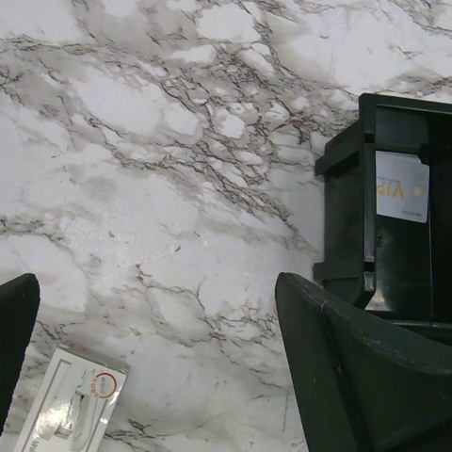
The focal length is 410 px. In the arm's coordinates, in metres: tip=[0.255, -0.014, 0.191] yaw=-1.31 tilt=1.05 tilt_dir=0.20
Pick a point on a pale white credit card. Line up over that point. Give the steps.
Pale white credit card: at (401, 173)
Spot straight below the gripper: (142, 292)
Gap right in the image ≈ 0.227 m
Gap up in the image ≈ 0.104 m
Image right, in the arm's axes = (cos(yaw), sin(yaw)) = (cos(-1.31), sin(-1.31)) = (0.258, -0.966)
Image up, in the arm's axes = (-sin(yaw), cos(yaw)) = (0.966, 0.258)
Move = gap right × image right + gap up × image up = 0.227 × (0.258, -0.966) + 0.104 × (0.966, 0.258) = (0.159, -0.192) m
New position = tip + move = (0.255, -0.014) + (0.159, -0.192) = (0.414, -0.206) m
Length of the move = √(0.159² + (-0.192)²) = 0.249 m
Lined up to begin with (within 0.02 m)? 0.249 ≥ 0.02, so no
